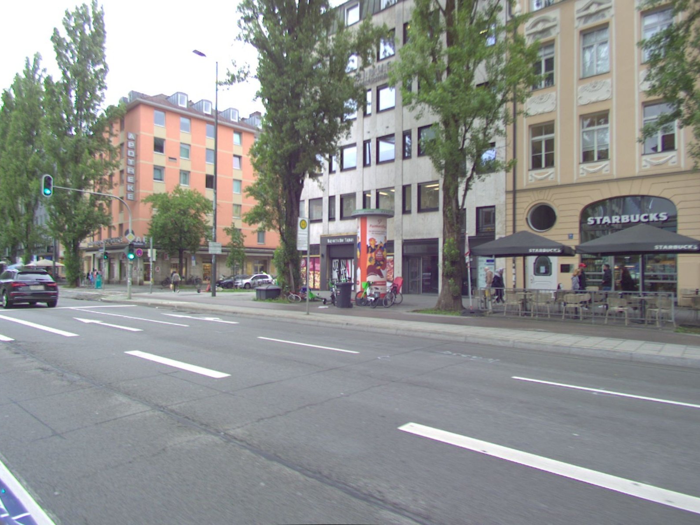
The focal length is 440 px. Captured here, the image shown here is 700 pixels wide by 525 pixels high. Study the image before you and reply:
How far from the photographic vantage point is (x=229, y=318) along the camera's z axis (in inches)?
601

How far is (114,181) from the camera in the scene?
48.2 m

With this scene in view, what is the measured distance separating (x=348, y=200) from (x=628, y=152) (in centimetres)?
1692

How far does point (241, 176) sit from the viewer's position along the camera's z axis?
5261cm

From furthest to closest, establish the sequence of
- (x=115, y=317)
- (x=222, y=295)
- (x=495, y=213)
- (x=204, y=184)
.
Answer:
(x=204, y=184) → (x=222, y=295) → (x=495, y=213) → (x=115, y=317)

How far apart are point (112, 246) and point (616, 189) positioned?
142 feet

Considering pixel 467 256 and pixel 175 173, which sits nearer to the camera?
pixel 467 256

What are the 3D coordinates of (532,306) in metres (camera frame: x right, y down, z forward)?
(6.75, 1.57, 16.48)

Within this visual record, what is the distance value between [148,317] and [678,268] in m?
21.2

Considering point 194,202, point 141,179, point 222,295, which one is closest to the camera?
point 222,295

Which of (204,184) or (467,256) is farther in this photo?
(204,184)

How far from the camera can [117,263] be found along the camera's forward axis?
1864 inches

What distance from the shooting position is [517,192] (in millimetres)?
22826

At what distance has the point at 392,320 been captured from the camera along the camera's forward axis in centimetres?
1339

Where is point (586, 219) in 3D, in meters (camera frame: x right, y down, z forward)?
(11.86, -2.11, 22.51)

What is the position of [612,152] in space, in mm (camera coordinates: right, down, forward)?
(11850, -4823, 20247)

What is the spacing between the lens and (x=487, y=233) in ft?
78.2

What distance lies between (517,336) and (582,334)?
1.77 meters

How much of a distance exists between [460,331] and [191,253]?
37260 mm

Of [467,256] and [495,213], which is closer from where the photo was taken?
[467,256]

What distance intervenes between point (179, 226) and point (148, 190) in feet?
28.1

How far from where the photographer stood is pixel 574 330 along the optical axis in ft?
36.4

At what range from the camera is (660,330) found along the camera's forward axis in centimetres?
1145
